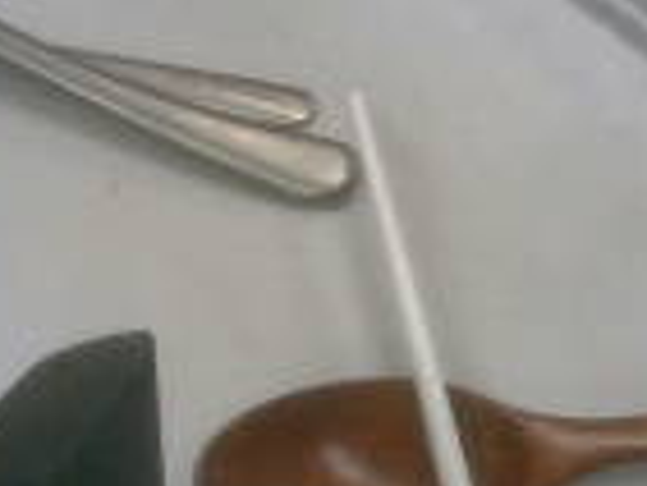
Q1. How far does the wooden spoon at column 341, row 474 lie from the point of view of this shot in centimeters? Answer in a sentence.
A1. Its depth is about 18.8 centimeters.

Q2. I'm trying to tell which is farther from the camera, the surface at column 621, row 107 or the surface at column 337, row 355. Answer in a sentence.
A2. That's the surface at column 621, row 107.

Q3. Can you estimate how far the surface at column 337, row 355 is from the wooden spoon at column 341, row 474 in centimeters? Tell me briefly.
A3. Somewhere around 4.0 centimeters.

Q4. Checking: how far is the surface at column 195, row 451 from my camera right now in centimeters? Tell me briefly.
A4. Approximately 21.3 centimeters.

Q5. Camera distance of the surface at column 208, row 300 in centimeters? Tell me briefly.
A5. 23.4 centimeters or so.

